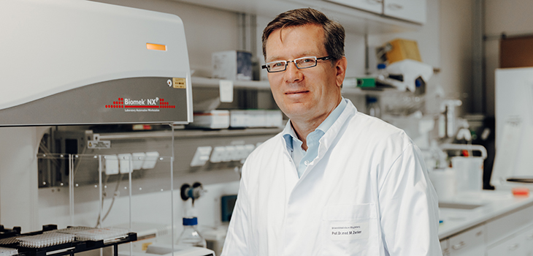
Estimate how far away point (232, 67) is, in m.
2.14
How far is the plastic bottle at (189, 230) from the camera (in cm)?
195.9
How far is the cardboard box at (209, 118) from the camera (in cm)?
207.8
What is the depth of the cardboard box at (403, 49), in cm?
321.7
